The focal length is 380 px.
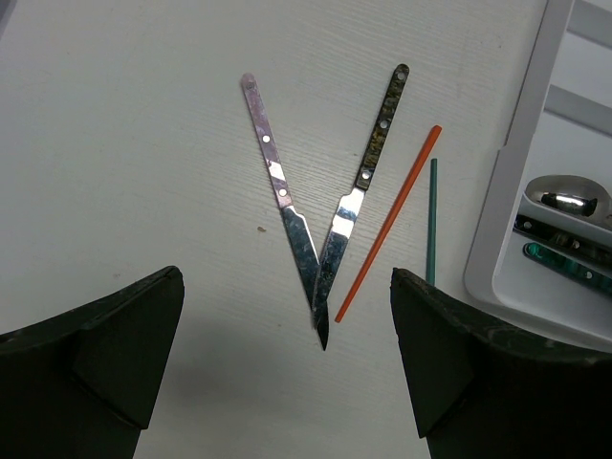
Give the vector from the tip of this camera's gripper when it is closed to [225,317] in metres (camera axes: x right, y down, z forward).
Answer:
(-0.054, 0.052, 0.155)

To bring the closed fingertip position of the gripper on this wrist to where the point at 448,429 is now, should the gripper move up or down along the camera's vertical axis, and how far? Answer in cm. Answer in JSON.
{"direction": "down", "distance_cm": 3.2}

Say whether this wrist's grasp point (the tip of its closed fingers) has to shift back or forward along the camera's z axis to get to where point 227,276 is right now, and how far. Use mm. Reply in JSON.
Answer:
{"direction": "forward", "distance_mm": 156}

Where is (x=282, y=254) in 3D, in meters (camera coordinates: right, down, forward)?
(-0.013, 0.018, 0.310)

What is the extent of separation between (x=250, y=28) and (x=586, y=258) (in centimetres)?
35.2

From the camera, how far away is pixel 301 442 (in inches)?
11.95

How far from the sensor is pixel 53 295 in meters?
0.294

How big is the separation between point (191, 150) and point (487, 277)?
0.256m

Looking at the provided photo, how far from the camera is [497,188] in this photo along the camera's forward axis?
315mm

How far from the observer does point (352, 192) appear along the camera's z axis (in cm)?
31.5

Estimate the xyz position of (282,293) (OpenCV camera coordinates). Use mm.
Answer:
(-13, 49, 309)

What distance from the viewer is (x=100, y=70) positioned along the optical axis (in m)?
0.307

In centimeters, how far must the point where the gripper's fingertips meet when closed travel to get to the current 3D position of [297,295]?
16.4

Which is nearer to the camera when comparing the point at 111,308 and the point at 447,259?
the point at 111,308

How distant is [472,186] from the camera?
328 millimetres

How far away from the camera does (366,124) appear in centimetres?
32.3

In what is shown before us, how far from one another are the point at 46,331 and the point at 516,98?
0.386 metres

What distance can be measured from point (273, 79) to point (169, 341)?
25.0 centimetres

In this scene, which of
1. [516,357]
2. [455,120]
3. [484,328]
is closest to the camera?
[516,357]

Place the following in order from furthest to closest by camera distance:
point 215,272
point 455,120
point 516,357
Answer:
1. point 455,120
2. point 215,272
3. point 516,357

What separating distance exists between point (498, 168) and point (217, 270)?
0.837 feet

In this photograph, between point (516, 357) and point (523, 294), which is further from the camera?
point (523, 294)

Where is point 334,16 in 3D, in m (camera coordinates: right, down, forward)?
(0.031, -0.189, 0.326)

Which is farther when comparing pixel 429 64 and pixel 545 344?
pixel 429 64

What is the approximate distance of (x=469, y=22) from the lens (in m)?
0.336

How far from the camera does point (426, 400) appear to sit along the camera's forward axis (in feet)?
0.351

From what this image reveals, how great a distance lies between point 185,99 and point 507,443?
0.314 meters
